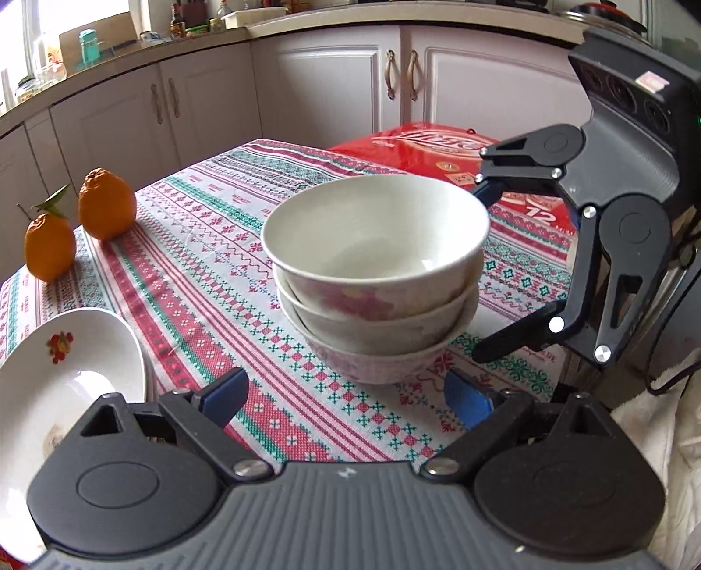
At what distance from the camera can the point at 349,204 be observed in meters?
0.20

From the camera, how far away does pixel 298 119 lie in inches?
39.95

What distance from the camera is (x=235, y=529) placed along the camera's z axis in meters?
0.04

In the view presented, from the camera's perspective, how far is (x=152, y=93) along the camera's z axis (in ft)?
2.42

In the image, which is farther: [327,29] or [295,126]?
[295,126]

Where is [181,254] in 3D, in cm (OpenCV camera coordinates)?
(-16.5, -4.0, 29.5)

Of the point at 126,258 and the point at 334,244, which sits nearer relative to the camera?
the point at 334,244

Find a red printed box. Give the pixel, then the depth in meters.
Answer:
(438, 149), 0.510 meters

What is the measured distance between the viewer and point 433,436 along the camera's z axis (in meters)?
0.16

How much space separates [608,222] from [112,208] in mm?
449

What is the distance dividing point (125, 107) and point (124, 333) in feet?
3.09

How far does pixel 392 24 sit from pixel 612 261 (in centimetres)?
82.3

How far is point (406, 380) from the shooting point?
0.619ft

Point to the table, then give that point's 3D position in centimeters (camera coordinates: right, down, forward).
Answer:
[533,322], at (8.7, 1.3, 13.4)

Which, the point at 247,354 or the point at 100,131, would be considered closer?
the point at 247,354

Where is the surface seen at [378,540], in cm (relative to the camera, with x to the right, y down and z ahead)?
(0.5, 3.6, 3.8)

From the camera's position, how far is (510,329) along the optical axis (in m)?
0.14

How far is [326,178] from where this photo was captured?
1.342ft

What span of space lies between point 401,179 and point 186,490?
0.614 feet
